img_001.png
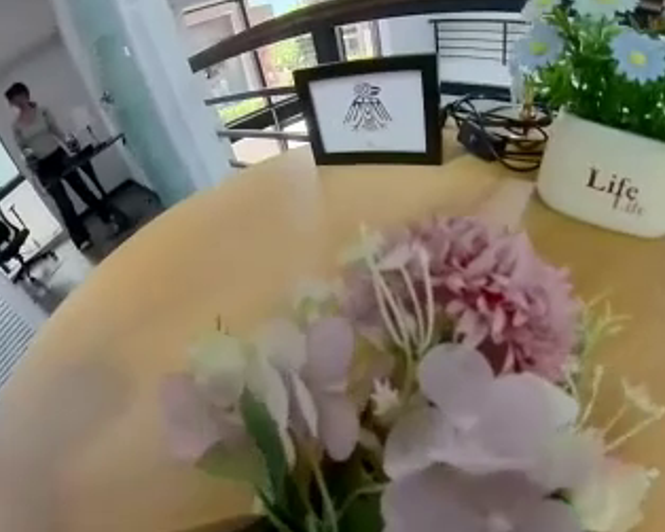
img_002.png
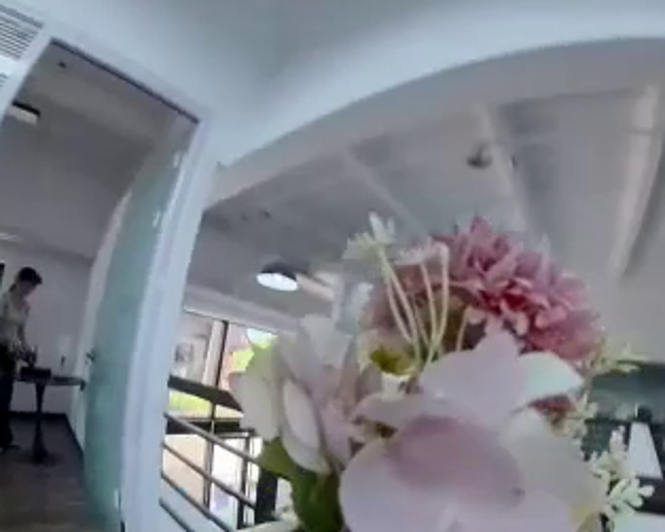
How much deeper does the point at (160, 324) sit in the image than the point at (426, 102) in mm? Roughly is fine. 313
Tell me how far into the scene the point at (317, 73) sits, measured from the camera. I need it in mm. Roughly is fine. 1517
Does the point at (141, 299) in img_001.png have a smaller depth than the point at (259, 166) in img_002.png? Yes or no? Yes.
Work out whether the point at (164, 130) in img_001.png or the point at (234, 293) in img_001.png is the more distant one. point at (164, 130) in img_001.png
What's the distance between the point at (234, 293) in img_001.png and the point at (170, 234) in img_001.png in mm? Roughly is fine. 177
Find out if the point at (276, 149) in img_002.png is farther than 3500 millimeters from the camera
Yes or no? No.
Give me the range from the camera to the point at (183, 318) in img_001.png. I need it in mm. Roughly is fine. 220
